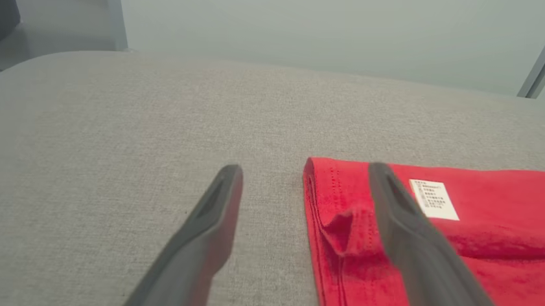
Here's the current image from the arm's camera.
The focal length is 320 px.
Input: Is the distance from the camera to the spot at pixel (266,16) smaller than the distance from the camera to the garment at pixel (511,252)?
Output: No
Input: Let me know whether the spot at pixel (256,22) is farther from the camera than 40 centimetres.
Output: Yes
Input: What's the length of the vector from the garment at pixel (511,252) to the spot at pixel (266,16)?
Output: 56.8 centimetres
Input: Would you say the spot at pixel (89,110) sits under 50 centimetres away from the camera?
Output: Yes
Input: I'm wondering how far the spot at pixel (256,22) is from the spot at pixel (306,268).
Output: 54.7 centimetres
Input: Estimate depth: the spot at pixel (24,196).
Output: 22.0 centimetres
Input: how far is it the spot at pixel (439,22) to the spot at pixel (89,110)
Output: 64.2 centimetres
